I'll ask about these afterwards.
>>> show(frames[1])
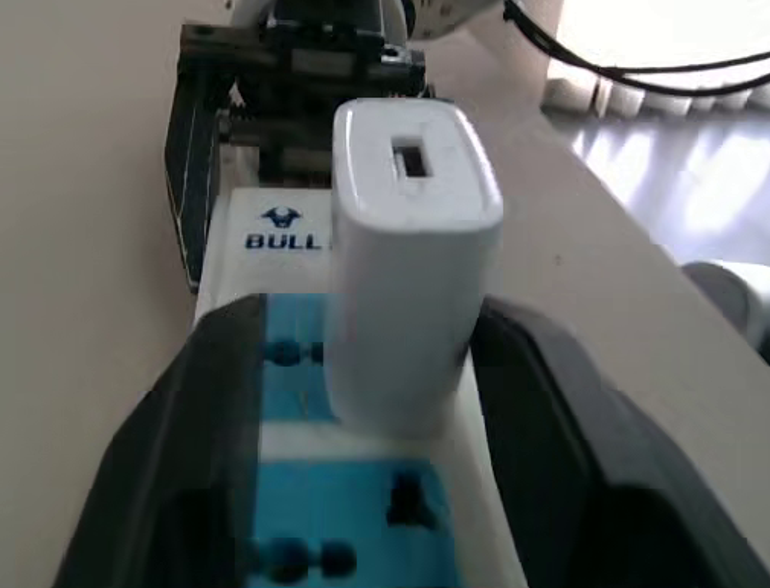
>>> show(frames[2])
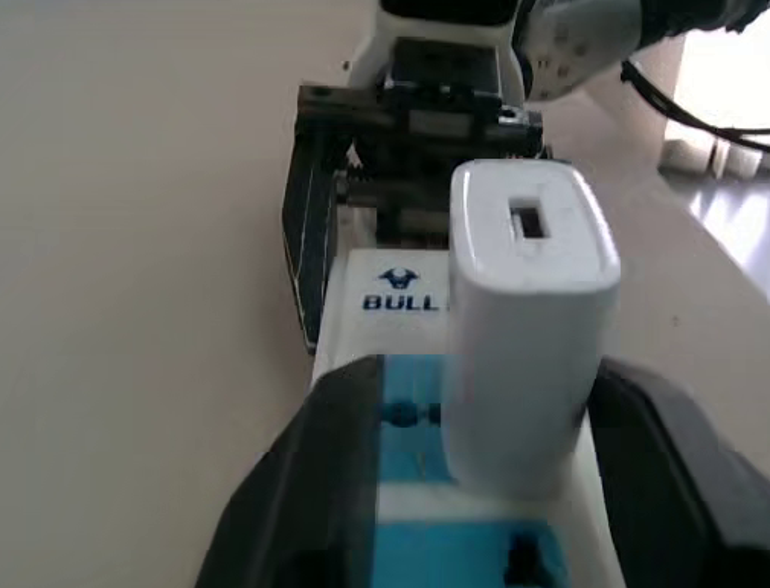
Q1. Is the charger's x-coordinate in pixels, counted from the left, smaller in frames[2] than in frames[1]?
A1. No.

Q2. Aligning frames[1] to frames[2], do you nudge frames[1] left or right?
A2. Right.

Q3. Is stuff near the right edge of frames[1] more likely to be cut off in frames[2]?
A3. Yes.

